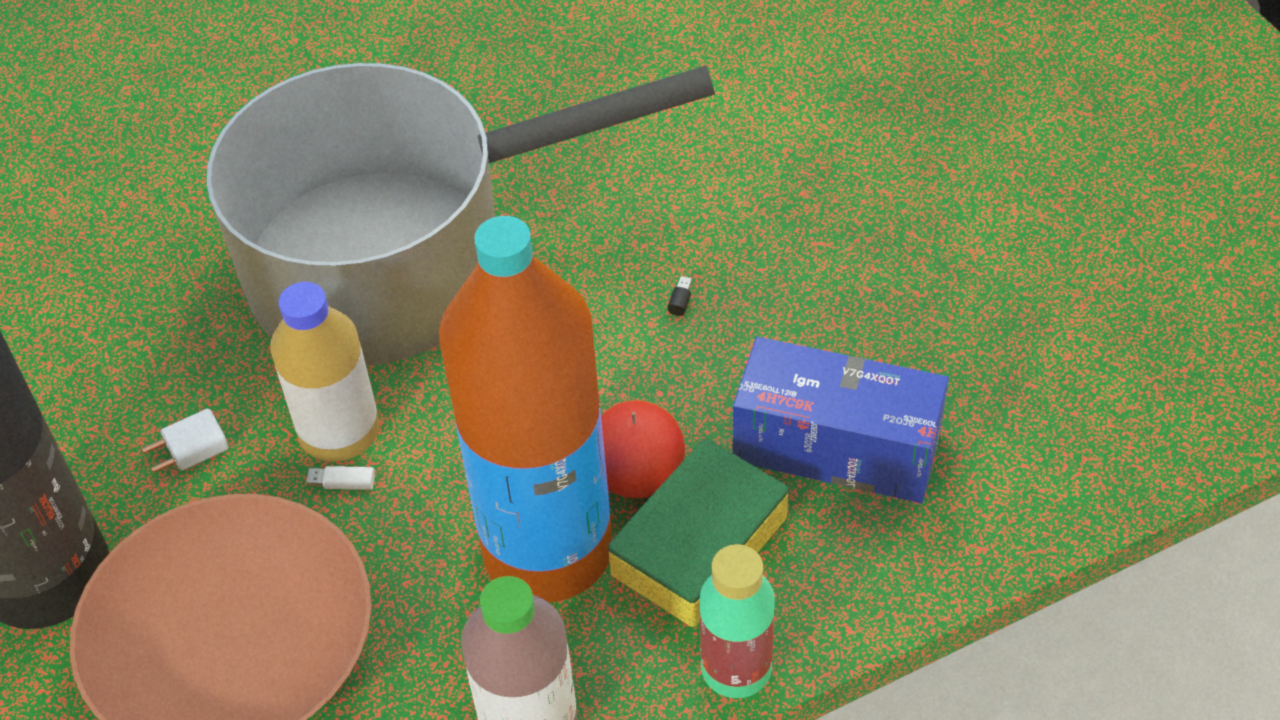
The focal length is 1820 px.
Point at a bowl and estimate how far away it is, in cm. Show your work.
Location: (222, 615)
Edges: (77, 607), (370, 607)
Size in pixels = 370 − 77 = 293 px
Physical size ≈ 18.8 cm
Distance = focal length × physical size / size in pixels = 1820 × 18.8 / 293 = 116.8 cm
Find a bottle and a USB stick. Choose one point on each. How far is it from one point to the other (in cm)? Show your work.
Bottle: pixel (528, 416), depth ≈ 103.6 cm
USB stick: pixel (342, 478), depth ≈ 125.4 cm
Gap across the image ≈ 15.0 cm
Depth gap = 125.4 − 103.6 = 21.8 cm
Distance = √(gap across the image² + depth gap²) = √(15.0² + 21.8²) = 26.5 cm
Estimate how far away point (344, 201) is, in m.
1.423
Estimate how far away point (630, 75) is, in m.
1.505
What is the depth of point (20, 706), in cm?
116.5
